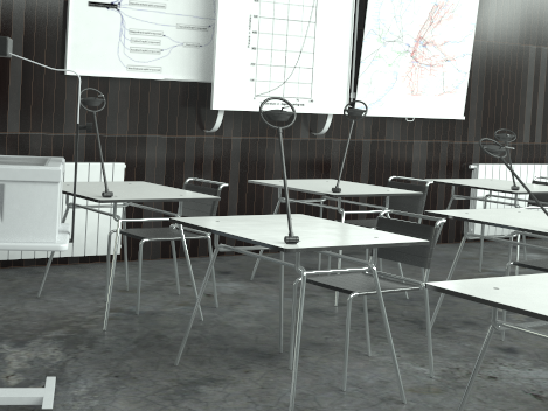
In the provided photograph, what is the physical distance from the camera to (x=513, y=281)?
10.7 feet

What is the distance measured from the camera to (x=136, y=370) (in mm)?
4477

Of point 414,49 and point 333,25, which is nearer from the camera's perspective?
point 333,25

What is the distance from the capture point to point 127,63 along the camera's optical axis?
6.97m

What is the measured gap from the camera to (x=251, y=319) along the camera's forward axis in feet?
18.3

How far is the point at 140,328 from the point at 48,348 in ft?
1.95

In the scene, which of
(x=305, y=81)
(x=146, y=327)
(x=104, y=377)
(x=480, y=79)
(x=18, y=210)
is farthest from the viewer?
(x=480, y=79)

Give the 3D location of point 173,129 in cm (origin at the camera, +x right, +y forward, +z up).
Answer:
(-71, 727, 54)

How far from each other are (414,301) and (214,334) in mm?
1572

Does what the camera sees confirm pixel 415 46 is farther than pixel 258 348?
Yes

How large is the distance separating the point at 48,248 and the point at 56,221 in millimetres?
94

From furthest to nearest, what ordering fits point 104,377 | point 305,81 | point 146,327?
point 305,81, point 146,327, point 104,377

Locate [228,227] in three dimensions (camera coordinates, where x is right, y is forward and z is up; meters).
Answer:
(-0.19, 4.26, -0.09)

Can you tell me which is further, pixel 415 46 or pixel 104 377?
pixel 415 46

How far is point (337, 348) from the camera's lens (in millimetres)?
5039

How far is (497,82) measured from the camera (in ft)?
29.5

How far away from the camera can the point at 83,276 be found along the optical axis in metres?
6.59

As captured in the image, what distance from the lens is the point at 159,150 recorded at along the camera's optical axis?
7.23m

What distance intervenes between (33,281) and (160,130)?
4.89 feet

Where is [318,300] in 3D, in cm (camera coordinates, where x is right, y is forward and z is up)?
(26, 617, -56)

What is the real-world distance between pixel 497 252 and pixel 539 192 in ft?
5.90

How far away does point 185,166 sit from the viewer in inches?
290

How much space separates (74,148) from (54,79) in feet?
1.57
